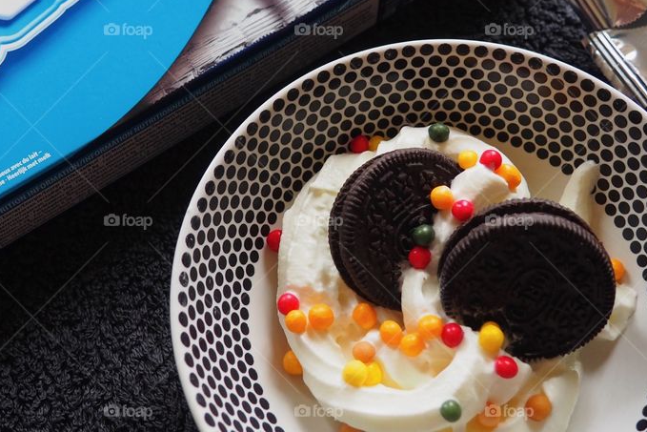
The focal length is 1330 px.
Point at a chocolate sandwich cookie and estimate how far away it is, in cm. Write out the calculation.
Location: (529, 277)
Edge pixels: (447, 246), (611, 307)
Apparent size = √((611 − 447)² + (307 − 246)²) = 175 px
Physical size ≈ 4.5 cm
Depth = focal length × physical size / apparent size = 1330 × 4.5 / 175 = 34.2 cm
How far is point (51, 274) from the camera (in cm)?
40.8
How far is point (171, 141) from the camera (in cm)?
41.8
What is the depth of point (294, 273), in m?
0.359
